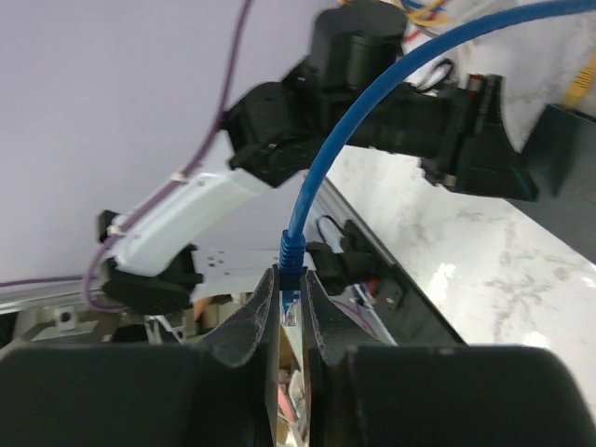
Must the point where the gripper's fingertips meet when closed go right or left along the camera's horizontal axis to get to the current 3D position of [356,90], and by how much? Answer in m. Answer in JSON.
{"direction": "right", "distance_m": 0.049}

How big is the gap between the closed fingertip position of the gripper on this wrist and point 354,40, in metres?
0.19

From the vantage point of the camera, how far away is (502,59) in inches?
15.41

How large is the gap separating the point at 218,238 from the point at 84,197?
0.31 meters

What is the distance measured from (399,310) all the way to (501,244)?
23.4 cm

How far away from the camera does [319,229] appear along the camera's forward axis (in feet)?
2.79

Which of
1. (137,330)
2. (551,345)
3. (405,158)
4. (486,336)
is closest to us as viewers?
(551,345)

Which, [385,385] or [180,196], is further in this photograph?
[180,196]

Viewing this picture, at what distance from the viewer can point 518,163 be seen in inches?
12.69

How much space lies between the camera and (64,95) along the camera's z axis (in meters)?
0.59

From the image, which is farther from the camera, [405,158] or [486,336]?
[405,158]

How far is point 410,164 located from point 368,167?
0.11m

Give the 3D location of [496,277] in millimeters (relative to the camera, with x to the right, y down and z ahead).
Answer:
(241, 63, 434)

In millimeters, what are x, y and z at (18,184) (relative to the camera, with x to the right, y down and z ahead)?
(-499, -71, 646)

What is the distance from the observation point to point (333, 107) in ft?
0.97

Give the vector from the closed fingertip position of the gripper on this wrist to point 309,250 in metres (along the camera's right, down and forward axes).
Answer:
(0.024, 0.024, 0.467)

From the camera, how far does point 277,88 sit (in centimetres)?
31.2

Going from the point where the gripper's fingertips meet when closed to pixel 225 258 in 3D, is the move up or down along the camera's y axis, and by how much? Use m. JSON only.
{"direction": "down", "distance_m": 0.026}

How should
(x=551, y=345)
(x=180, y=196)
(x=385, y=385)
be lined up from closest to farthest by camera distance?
(x=385, y=385), (x=180, y=196), (x=551, y=345)

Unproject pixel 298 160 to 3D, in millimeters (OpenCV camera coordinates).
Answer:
(2, -56, 319)

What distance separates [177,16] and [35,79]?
24.2 cm

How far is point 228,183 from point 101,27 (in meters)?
0.43

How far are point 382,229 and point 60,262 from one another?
2.202 feet

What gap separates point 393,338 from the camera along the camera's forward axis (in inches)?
25.07

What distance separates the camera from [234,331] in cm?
8.3

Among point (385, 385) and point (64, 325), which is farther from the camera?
point (64, 325)

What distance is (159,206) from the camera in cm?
35.2
